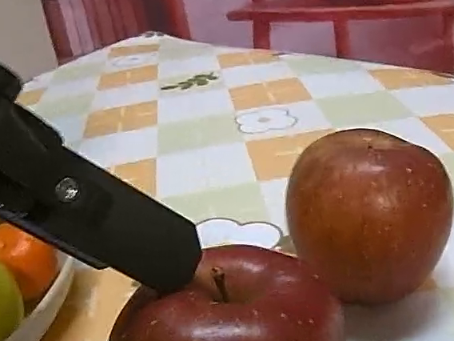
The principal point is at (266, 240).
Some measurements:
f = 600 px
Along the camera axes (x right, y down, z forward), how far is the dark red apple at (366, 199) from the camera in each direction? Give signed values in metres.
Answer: (0.045, -0.015, 0.190)
